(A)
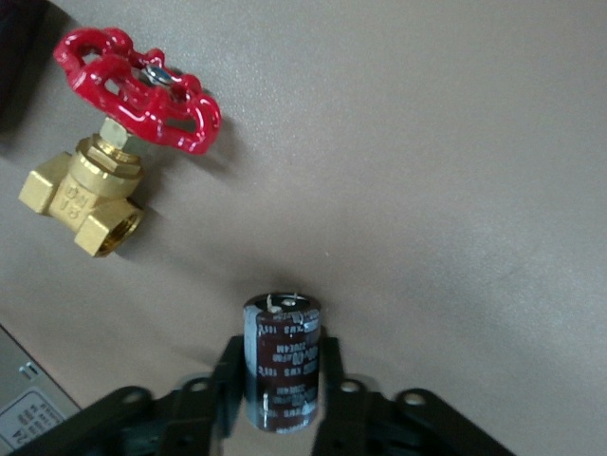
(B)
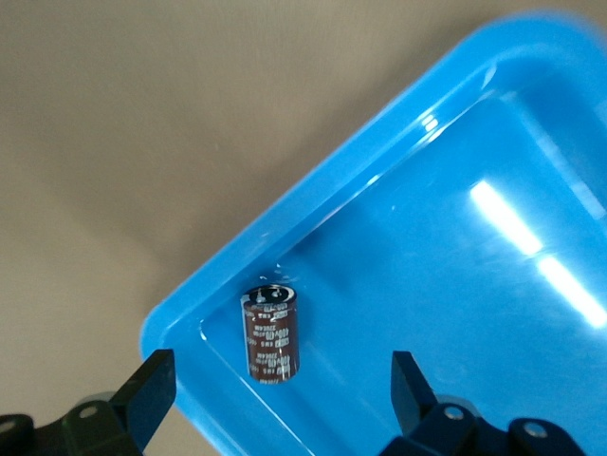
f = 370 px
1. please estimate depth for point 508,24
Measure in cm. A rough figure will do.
13 cm
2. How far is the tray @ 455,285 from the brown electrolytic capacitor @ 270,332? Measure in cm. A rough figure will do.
10 cm
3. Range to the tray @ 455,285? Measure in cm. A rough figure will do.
19 cm
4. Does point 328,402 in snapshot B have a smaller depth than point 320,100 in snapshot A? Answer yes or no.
no
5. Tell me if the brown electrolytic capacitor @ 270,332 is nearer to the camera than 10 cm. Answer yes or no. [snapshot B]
no
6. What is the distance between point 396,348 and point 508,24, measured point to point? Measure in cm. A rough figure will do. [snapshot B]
16 cm
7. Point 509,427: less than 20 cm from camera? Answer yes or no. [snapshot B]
yes
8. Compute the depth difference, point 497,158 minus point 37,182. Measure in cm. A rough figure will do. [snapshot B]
-5 cm
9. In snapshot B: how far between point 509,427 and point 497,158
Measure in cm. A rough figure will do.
12 cm
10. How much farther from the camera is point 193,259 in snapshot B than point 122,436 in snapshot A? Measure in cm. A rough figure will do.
11 cm
